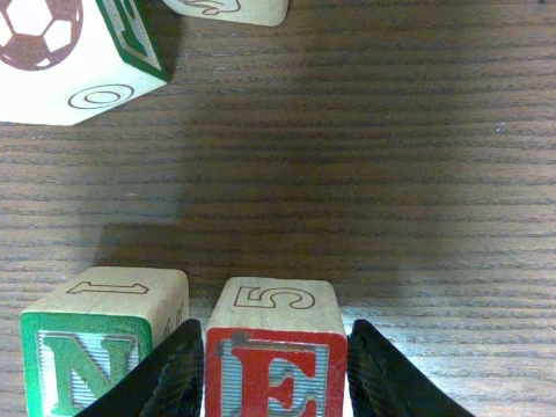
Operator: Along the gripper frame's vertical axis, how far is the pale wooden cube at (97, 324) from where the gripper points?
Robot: Shift 0.015 m up to line up.
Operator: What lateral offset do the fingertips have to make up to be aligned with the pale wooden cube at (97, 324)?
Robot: About 0.036 m to the left.
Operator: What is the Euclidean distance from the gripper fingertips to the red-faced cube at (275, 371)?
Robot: Something like 0.018 m.
